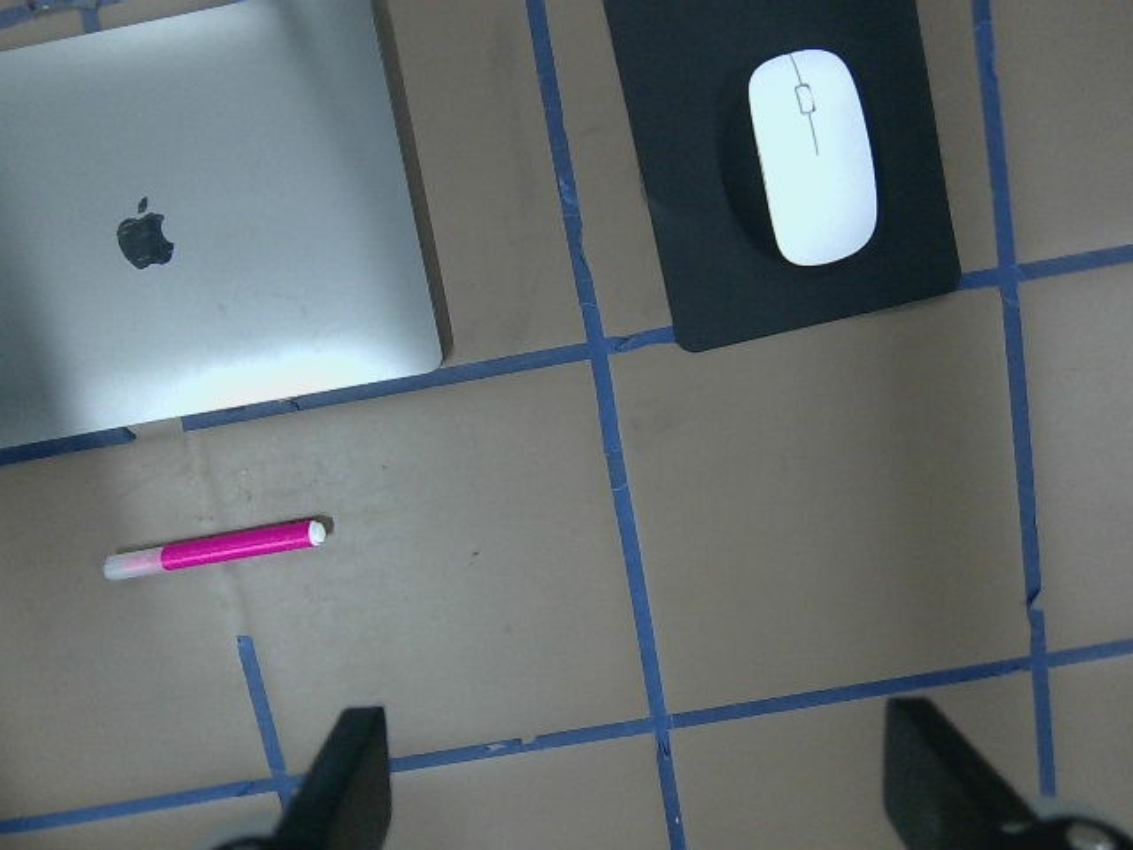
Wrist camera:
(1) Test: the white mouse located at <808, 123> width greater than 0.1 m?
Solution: no
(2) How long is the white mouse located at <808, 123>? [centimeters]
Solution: 11.2 cm
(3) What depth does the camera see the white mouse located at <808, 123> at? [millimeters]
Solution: 438 mm
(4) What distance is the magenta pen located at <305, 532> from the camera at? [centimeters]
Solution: 48.9 cm
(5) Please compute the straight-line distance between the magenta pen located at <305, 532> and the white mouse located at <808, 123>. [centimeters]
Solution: 36.5 cm
